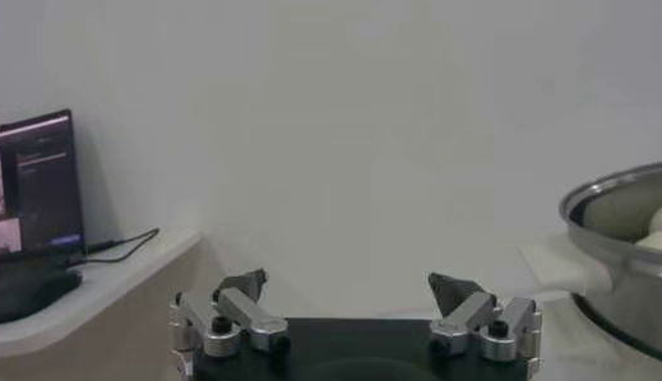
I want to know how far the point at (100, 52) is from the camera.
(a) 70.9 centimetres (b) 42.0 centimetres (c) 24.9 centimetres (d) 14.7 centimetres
a
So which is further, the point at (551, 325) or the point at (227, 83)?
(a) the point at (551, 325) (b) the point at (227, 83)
b
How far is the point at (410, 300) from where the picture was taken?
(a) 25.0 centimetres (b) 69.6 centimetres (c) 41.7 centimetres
b
